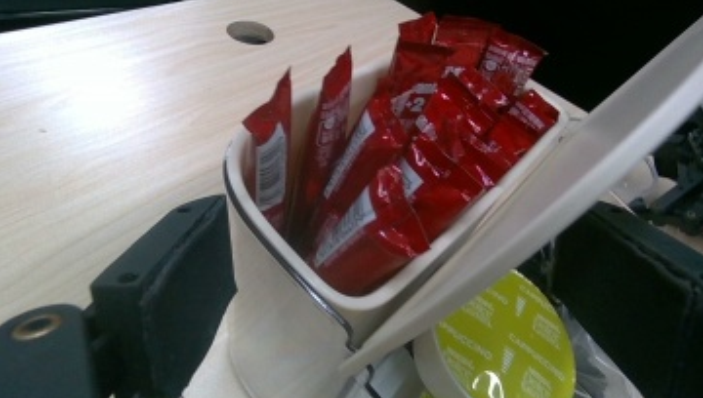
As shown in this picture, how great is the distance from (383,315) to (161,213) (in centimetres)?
20.6

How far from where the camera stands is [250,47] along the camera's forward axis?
16.86 inches

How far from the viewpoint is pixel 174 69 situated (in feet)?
1.23

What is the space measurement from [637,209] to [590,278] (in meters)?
0.31

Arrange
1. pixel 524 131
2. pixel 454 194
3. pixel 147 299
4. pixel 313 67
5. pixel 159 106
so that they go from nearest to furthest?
pixel 147 299 → pixel 454 194 → pixel 524 131 → pixel 159 106 → pixel 313 67

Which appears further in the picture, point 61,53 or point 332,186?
point 61,53

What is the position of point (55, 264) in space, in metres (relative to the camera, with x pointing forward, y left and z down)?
(0.235, 0.165, 0.036)

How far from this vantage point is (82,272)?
0.24 metres

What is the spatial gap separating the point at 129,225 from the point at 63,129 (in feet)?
0.34

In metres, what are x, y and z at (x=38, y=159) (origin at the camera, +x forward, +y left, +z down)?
(0.279, 0.209, -0.027)

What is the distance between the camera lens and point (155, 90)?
35.1cm

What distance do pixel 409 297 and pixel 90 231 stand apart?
218 millimetres

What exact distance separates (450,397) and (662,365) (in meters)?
0.08

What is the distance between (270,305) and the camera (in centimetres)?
13.5

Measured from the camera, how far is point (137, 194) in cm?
27.9

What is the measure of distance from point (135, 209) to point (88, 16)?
79.5cm

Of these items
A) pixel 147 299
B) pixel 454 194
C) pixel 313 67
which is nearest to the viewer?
pixel 147 299

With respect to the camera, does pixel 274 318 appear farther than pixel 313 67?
No

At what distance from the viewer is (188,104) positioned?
1.143 ft

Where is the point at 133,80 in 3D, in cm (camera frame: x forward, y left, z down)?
(35.2, 18.3, -9.9)

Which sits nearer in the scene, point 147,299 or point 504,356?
point 147,299

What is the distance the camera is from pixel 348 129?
0.17 meters

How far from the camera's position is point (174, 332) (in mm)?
73
